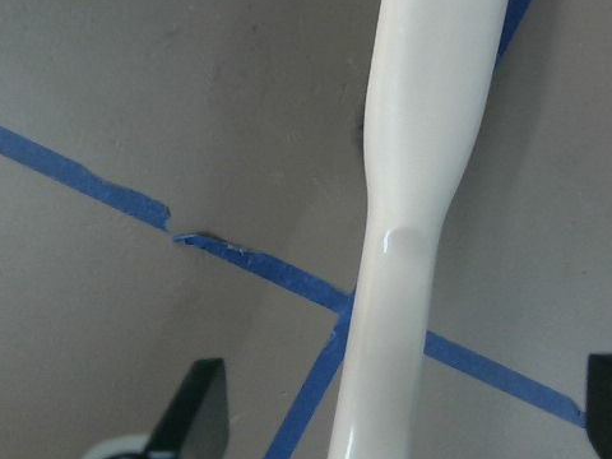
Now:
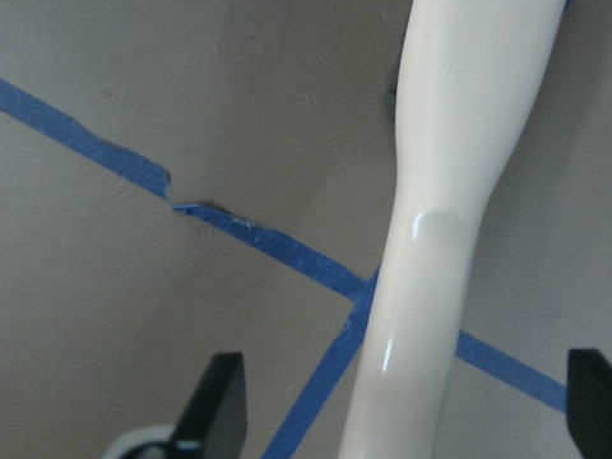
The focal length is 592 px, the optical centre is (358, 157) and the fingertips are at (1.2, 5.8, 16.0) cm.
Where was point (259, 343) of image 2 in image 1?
[255, 357]
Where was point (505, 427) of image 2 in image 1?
[479, 419]
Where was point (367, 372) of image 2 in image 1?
[349, 374]
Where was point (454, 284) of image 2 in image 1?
[421, 291]
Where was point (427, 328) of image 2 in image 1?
[399, 330]
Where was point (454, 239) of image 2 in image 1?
[418, 251]
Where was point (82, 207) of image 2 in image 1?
[91, 242]
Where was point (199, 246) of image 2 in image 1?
[198, 272]
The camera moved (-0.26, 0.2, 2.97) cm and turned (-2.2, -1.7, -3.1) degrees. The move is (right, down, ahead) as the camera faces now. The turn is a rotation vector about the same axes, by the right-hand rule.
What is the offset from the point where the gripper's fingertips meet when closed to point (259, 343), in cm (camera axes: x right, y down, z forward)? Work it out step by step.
Match in image 1: (255, 357)
Lens distortion: small
With the camera's turn undone = (255, 357) rotated by (2.2, 1.7, 3.1) degrees = (264, 326)
Shift in y = 326 - 343 = -17 px
Pixels from centre = 326 - 157 = 169 px
Depth = (focal length * move down - pixels from centre * move ahead) / shift = (592 * 0.2 - 169 * 2.97) / (-17) = (118.4 - 501.93) / (-17) = -383.53 / (-17) = 22.6 cm
Right of the camera = (x - centre x) * depth / focal length = (259 - 358) * 22.6 / 592 = -3.8 cm
Down from the camera = (y - centre y) * depth / focal length = (343 - 157) * 22.6 / 592 = 7.1 cm
Offset = (right, down, depth) - fingertips = (-3.8, 7.1, 22.6) - (1.2, 5.8, 16.0) = (-5.0, 1.3, 6.6) cm
Would the fingertips close on that exact spot? no
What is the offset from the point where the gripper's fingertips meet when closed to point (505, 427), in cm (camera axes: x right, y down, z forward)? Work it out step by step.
Match in image 1: (479, 419)
Lens distortion: small
With the camera's turn undone = (479, 419) rotated by (2.2, 1.7, 3.1) degrees = (482, 400)
Shift in y = 400 - 427 = -27 px
Pixels from centre = 400 - 157 = 243 px
Depth = (focal length * move down - pixels from centre * move ahead) / shift = (592 * 0.2 - 243 * 2.97) / (-27) = (118.4 - 721.71) / (-27) = -603.31 / (-27) = 22.3 cm
Right of the camera = (x - centre x) * depth / focal length = (505 - 358) * 22.3 / 592 = 5.5 cm
Down from the camera = (y - centre y) * depth / focal length = (427 - 157) * 22.3 / 592 = 10.2 cm
Offset = (right, down, depth) - fingertips = (5.5, 10.2, 22.3) - (1.2, 5.8, 16.0) = (4.3, 4.4, 6.3) cm
Would the fingertips close on that exact spot? no
